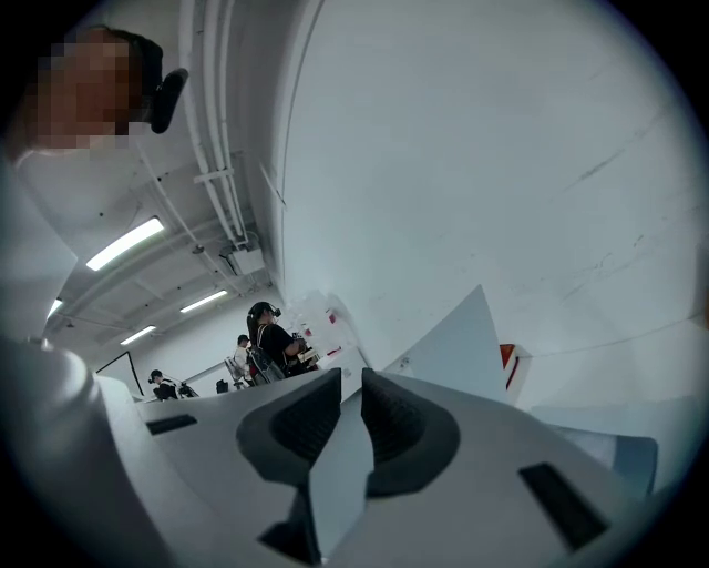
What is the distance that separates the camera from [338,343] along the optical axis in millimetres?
1135

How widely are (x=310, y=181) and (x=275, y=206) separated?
1.052m

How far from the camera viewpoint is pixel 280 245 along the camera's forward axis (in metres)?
2.011

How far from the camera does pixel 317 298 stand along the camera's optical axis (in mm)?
1111

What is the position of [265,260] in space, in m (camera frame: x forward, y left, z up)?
(3.950, 2.235, 0.654)

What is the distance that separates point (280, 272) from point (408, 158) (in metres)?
2.950

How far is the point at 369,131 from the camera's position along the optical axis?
15.32 inches

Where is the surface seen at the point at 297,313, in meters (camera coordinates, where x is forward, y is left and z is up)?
(1.047, 0.360, -0.180)

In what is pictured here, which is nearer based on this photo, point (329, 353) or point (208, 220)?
point (329, 353)

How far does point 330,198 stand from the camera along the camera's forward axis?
0.698 metres

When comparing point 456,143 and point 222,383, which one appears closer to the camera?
point 456,143

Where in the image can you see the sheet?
(339, 484)

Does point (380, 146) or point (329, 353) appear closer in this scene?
point (380, 146)

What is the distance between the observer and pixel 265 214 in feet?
7.368

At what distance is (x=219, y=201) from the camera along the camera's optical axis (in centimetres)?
146.3

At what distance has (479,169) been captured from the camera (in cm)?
23.9

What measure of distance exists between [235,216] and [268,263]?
7.643 ft

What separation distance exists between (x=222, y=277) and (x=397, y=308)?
4272 millimetres
